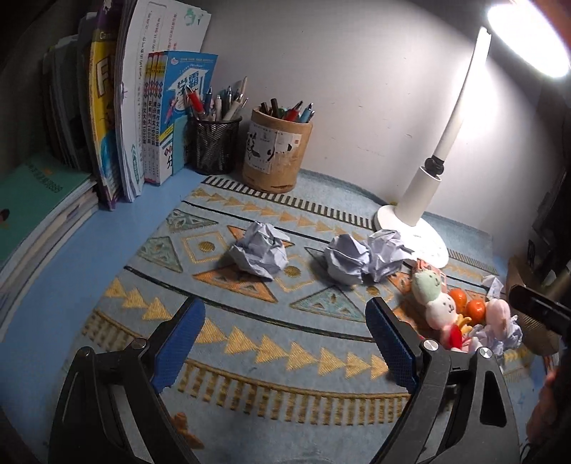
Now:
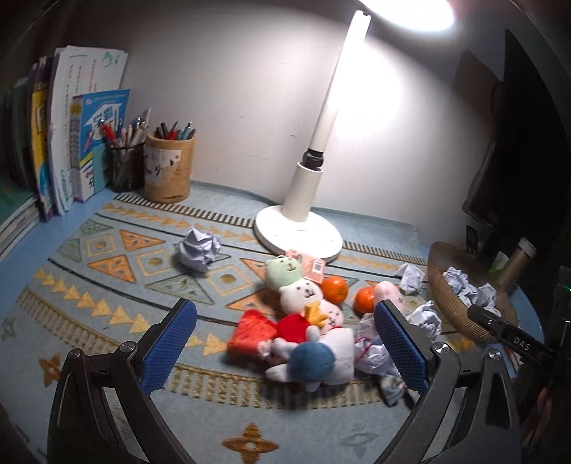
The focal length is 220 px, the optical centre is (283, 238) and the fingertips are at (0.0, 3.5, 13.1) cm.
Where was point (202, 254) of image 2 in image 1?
[359, 267]
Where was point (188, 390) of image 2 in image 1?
[363, 419]
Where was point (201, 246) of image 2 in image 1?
[361, 260]
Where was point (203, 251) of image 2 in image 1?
[361, 265]
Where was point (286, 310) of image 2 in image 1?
[434, 325]
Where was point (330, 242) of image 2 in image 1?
[439, 250]
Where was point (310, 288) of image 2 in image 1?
[451, 303]
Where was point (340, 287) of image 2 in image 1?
[463, 301]
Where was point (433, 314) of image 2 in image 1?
[518, 327]
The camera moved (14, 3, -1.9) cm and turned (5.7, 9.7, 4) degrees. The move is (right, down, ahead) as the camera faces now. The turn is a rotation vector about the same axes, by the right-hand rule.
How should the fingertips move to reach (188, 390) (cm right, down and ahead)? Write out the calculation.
Same point in image 1: (363, 419)
Lens distortion: too large to triangulate
Depth by eye ≈ 14.4 cm
Right of the camera ≈ -8.2 cm
Down from the camera ≈ 13.3 cm
From the fingertips = (right, down, depth) - fingertips = (-8.2, 13.3, 14.4) - (0.0, 3.5, 13.1) = (-8.2, 9.8, 1.3) cm
Is that point where the fingertips would close? no
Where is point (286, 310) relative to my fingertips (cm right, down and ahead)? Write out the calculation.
Same point in image 1: (434, 325)
Lens distortion: too large to triangulate
Depth by eye ≈ 22.6 cm
Right of the camera ≈ 0.4 cm
Down from the camera ≈ 7.8 cm
From the fingertips = (right, down, depth) - fingertips = (0.4, 7.8, 22.6) - (0.0, 3.5, 13.1) = (0.4, 4.3, 9.5) cm
Is that point where the fingertips would close? no
